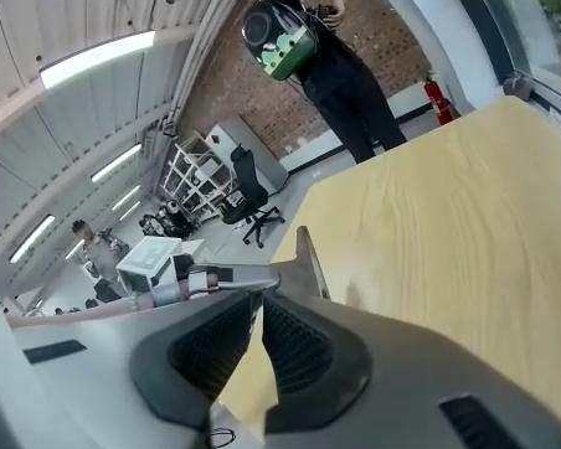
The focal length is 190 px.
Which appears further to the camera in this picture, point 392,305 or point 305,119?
point 305,119

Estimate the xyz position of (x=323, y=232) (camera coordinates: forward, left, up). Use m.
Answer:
(0.426, -0.097, -0.019)

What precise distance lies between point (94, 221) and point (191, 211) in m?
2.969

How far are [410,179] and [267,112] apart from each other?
9.481ft

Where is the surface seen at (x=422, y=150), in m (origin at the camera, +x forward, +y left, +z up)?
(0.362, -0.331, 0.155)

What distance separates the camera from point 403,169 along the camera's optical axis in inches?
14.68

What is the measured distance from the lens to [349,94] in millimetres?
845

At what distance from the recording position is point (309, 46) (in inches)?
24.70

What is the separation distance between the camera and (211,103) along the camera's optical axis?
9.344ft

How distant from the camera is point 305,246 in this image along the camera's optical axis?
27.1 centimetres

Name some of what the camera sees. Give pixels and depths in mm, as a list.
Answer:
- plate (308, 258): 252 mm

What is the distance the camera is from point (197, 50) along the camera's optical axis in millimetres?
1775

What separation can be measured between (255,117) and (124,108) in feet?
7.557

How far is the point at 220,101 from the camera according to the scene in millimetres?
2753

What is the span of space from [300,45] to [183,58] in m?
3.157

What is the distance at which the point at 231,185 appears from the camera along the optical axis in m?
4.115

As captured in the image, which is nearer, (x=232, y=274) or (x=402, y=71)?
(x=232, y=274)

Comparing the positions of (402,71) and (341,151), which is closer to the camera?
(402,71)
